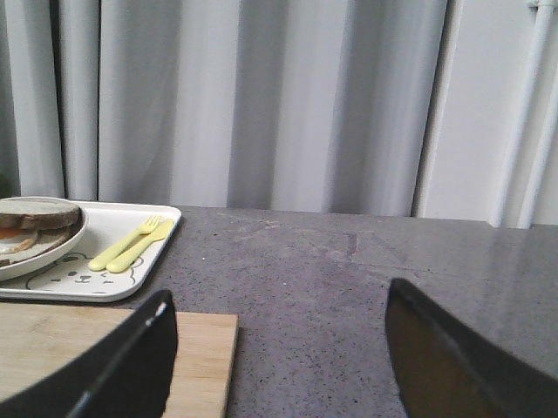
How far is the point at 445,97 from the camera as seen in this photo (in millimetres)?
680

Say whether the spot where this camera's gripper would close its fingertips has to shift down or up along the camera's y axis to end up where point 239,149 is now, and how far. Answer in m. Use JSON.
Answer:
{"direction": "up", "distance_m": 0.117}

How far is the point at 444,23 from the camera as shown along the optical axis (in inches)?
26.06

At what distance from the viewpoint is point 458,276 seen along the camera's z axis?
0.551m

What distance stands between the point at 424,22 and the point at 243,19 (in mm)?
275

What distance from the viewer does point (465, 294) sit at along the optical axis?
0.510 meters

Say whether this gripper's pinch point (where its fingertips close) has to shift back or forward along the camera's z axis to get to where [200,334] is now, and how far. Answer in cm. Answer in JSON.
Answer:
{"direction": "forward", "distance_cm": 26.7}

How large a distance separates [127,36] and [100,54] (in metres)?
0.051

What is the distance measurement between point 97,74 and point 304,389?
22.54 inches

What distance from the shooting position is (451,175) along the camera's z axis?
0.720m

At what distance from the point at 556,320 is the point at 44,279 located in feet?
1.854

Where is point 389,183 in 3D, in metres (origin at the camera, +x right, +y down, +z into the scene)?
(0.196, -0.027, 0.747)

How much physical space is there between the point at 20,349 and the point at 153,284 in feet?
0.511

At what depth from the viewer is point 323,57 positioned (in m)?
0.684

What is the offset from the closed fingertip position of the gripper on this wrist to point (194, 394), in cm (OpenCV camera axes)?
(-6.3, 11.2, 20.1)

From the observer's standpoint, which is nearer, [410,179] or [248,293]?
[248,293]

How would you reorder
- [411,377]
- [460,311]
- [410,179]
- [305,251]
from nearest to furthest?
[411,377] → [460,311] → [305,251] → [410,179]

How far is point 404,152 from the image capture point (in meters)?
0.722

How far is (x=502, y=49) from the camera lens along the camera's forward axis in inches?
25.83

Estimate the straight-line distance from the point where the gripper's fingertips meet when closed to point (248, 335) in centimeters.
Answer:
31.4

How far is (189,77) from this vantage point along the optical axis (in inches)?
28.13

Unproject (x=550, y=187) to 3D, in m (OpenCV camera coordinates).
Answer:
(0.456, -0.019, 0.720)

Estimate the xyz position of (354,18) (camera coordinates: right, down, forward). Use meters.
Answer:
(0.119, -0.274, 0.657)

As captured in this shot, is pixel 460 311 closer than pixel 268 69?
Yes

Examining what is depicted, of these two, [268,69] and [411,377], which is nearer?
[411,377]

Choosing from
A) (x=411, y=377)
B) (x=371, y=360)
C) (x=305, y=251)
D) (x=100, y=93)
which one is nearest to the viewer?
(x=411, y=377)

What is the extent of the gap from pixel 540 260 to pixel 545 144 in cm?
19.2
